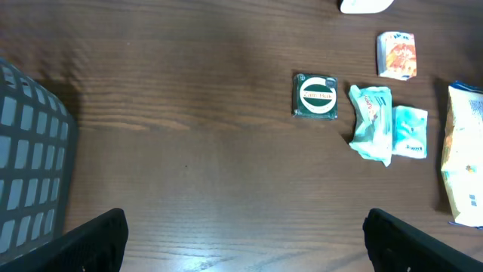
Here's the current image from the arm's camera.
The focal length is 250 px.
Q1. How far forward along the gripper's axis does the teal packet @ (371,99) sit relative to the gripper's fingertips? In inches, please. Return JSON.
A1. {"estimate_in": 11.3}

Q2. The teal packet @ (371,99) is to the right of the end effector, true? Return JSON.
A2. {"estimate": true}

